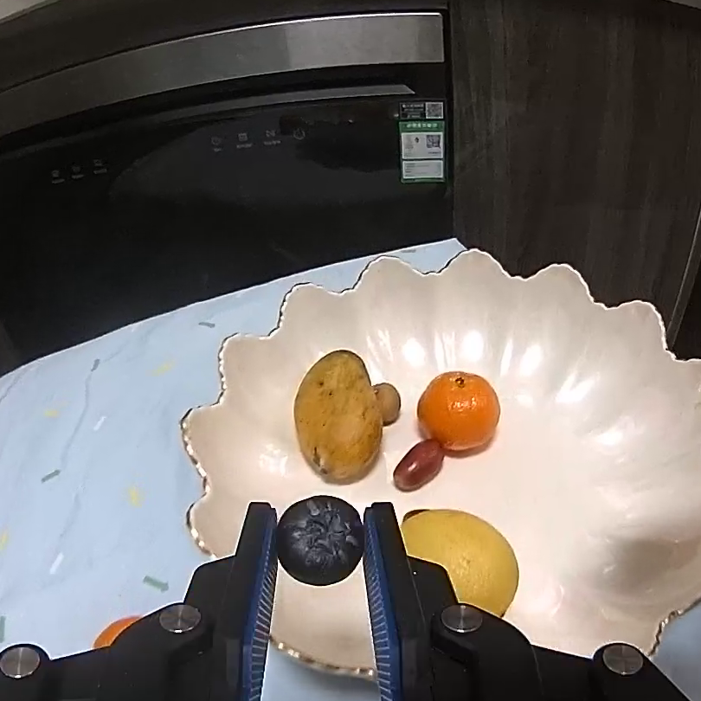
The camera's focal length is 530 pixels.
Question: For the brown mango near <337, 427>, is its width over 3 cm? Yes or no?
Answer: Yes.

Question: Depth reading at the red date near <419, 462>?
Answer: 28.0 cm.

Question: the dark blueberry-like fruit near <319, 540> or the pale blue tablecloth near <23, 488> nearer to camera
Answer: The dark blueberry-like fruit.

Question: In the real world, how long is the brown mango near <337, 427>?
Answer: 7.4 cm.

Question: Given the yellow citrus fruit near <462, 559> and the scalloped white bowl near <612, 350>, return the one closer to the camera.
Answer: The yellow citrus fruit.

